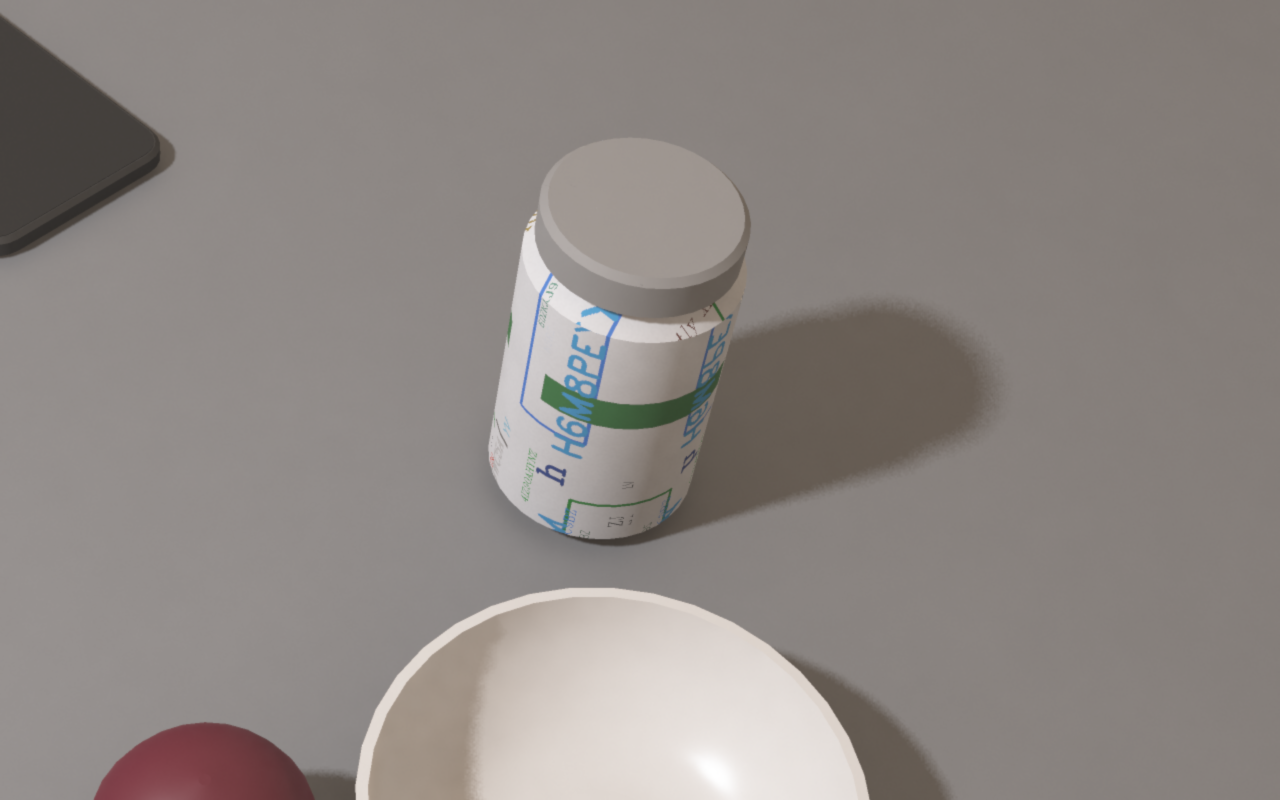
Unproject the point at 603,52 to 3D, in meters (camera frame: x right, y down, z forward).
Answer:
(-0.013, -0.126, 0.792)

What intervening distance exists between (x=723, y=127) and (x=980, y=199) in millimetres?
94

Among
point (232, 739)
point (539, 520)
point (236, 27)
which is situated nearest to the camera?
point (232, 739)

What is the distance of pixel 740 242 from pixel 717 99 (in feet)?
0.72

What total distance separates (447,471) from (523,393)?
0.06 m

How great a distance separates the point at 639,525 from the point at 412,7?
0.25 meters

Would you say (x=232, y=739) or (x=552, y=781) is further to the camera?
(x=552, y=781)

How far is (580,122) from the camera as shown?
2.511 ft

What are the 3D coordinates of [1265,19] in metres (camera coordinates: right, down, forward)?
(0.249, -0.151, 0.870)

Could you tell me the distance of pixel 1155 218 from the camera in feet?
2.56

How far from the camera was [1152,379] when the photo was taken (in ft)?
2.38

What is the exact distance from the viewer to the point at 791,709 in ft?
1.90

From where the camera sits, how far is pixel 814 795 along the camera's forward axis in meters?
0.57

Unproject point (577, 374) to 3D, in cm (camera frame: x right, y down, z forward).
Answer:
(-1.7, -0.7, 58.8)

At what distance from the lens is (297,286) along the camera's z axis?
2.274 feet

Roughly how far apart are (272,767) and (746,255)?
11.10 inches

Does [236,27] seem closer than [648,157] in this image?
No

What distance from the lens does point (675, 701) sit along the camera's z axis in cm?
59.3

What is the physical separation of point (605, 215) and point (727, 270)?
35mm

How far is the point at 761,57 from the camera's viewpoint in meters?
0.80

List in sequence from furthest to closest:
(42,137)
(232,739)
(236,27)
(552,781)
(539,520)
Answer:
(236,27) > (42,137) > (539,520) > (552,781) > (232,739)

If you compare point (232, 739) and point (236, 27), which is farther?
point (236, 27)

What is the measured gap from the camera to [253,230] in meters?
0.71
